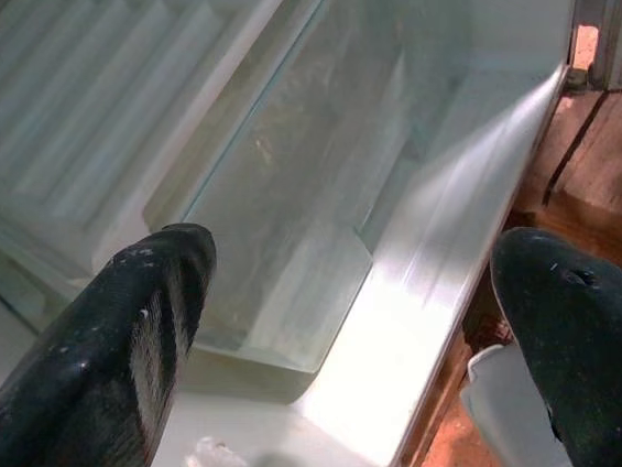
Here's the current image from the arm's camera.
[request] Tell me how far into the scene pixel [446, 391] sits, measured from the camera. Measure in inches.
[reply] 17.9 inches
[request] depth of pixel [282, 208]
Measure in inches.
[reply] 11.0 inches
[request] Checking: how far is pixel [288, 14] from pixel [547, 158]? Measure in inches.
[reply] 12.4 inches
[request] Who is nearer to the camera, pixel [530, 251] or pixel [547, 158]?
[reply] pixel [530, 251]
[request] What depth does the camera see pixel [620, 358] at? Measure in inches.
[reply] 2.4 inches
